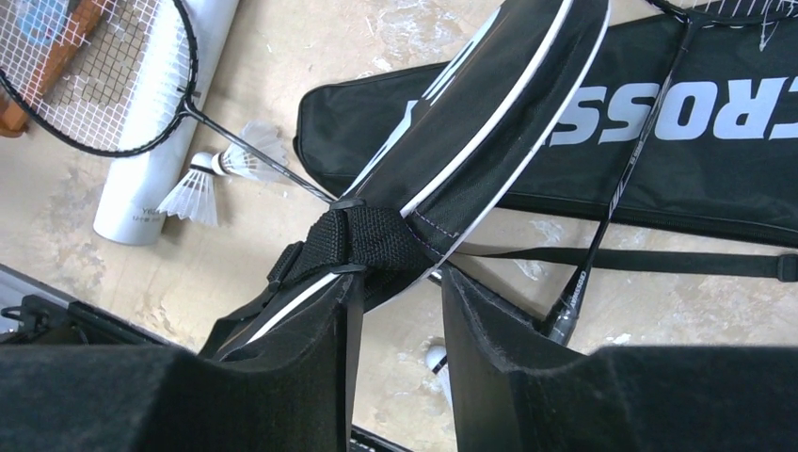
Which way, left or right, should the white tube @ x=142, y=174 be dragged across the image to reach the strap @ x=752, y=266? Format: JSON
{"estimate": "right"}

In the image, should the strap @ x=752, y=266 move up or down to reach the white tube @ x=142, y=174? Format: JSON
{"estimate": "up"}

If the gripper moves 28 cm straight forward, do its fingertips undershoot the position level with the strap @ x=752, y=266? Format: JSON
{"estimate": false}

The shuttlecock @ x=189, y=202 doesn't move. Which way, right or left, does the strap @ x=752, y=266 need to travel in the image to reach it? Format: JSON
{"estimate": "left"}

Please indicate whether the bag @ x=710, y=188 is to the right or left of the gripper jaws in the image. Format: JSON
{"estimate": "right"}

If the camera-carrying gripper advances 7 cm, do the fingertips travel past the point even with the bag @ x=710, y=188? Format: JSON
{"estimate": false}

